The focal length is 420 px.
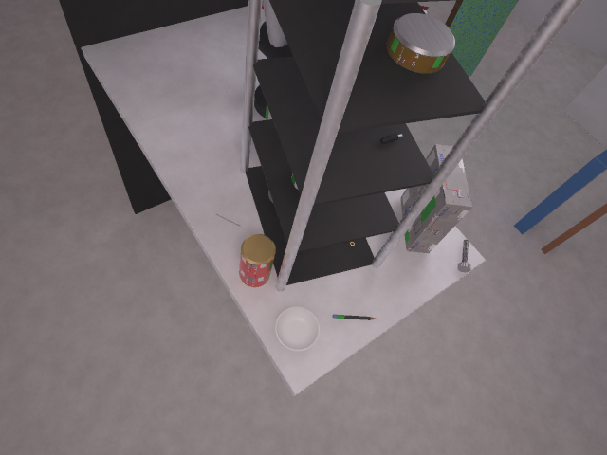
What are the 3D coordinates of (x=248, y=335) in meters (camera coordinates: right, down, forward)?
(-0.225, 0.436, 1.704)

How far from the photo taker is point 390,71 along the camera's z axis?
21.72 inches

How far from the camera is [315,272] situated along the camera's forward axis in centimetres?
91.9

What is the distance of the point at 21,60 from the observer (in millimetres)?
2225

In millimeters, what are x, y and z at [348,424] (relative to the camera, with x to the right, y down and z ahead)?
(171, 748, 1600)

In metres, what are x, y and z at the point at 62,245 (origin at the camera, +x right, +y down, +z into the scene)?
(-1.012, 0.074, 1.765)

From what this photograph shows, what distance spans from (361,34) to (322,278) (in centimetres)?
62.4

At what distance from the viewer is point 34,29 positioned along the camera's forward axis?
7.705 feet

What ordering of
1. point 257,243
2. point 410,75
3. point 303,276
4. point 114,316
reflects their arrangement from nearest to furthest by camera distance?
point 410,75
point 257,243
point 303,276
point 114,316

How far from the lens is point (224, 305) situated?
1.748 metres

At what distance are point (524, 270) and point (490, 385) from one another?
0.629m

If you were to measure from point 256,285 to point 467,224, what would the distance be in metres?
1.601

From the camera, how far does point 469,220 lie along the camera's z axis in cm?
217.8

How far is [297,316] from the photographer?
2.830ft

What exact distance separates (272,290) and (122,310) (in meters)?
1.039

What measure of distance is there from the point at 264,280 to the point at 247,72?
403 mm

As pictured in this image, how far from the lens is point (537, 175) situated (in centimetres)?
241.8

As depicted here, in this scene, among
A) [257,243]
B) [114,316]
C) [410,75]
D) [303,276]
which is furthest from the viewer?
[114,316]

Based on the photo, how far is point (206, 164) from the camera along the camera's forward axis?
1022 mm

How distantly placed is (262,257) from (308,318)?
0.561 feet

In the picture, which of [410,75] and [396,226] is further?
[396,226]

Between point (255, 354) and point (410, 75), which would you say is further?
point (255, 354)

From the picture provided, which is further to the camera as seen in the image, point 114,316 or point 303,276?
point 114,316
